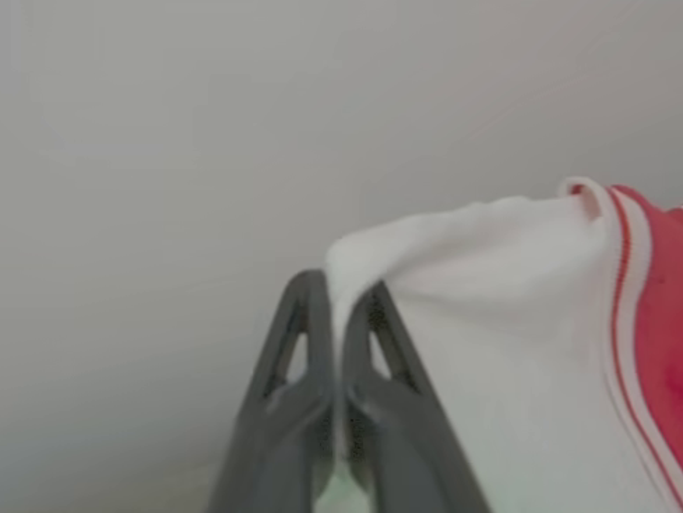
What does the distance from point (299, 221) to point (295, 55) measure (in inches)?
3.75

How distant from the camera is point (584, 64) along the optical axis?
332mm

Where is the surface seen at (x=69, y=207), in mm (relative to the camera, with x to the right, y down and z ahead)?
(-135, -24, 338)

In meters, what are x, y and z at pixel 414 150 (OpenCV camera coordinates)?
(0.037, -0.054, 0.348)

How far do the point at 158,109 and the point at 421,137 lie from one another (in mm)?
129

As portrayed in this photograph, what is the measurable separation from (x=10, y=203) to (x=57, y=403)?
145mm

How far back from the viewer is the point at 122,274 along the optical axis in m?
0.369

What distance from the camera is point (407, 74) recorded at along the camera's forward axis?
0.319 m

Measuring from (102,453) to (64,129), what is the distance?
0.236 metres

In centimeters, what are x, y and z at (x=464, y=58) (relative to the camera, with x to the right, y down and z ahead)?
(5.9, -9.4, 31.8)

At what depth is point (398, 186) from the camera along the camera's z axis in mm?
361

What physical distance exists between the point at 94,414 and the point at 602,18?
36.5 cm

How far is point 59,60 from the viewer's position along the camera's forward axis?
28.7cm

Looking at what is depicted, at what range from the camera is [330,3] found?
0.949 ft

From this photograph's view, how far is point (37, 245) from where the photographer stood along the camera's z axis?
34.9cm

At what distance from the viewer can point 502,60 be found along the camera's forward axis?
0.322m

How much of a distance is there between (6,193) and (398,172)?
7.62 inches

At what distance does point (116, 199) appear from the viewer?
0.339 m
